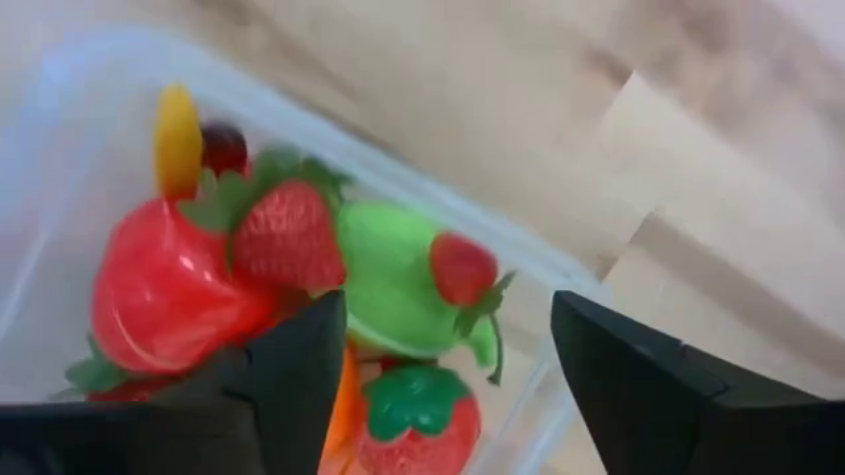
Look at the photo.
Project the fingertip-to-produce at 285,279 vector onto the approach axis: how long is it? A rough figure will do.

Around 0.02 metres

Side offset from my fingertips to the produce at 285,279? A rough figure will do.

Left 0.05 metres

